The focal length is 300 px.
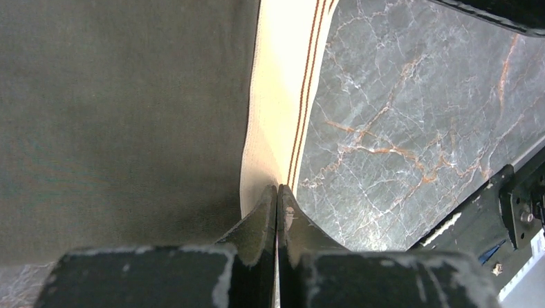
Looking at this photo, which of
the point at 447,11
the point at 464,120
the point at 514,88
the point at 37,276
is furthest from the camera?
the point at 514,88

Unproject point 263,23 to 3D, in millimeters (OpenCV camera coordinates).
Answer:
(-4, -61, 140)

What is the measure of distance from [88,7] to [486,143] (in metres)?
0.278

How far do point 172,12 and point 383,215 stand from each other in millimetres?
170

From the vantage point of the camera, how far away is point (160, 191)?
0.440ft

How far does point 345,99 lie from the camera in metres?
0.171

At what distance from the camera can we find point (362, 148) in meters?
0.182

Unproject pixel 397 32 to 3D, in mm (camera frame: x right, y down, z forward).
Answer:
(77, -75, 180)

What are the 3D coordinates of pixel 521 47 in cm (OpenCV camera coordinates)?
(20.7, -8.9, 24.0)

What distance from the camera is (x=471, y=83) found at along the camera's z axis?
0.218 meters

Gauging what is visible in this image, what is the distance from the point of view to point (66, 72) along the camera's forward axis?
114 mm

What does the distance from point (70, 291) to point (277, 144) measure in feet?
0.411

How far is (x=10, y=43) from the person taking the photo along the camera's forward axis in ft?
0.349

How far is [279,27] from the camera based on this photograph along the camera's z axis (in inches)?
5.66

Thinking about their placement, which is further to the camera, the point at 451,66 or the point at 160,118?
the point at 451,66

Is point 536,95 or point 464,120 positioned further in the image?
point 536,95

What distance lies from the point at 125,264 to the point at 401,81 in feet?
0.631

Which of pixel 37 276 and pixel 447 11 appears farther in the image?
pixel 447 11

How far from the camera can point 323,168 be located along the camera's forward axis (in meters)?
0.171

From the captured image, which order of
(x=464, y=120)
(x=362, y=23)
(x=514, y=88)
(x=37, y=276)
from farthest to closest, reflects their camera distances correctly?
(x=514, y=88) → (x=464, y=120) → (x=362, y=23) → (x=37, y=276)

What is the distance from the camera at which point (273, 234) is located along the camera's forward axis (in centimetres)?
9.3

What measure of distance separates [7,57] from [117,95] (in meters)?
0.035

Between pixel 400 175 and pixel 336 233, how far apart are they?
0.201ft
